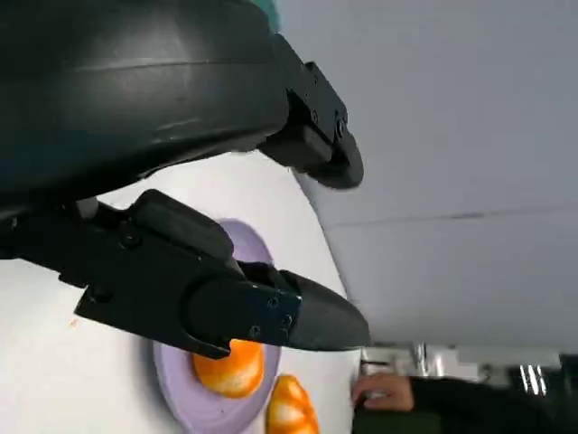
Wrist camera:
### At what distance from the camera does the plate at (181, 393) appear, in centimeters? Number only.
26.7

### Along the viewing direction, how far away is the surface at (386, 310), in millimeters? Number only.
700

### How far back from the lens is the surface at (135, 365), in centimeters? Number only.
25.1

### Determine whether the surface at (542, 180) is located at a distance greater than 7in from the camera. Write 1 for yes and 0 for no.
1

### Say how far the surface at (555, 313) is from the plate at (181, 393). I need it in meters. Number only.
0.625

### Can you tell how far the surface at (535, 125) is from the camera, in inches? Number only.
16.3

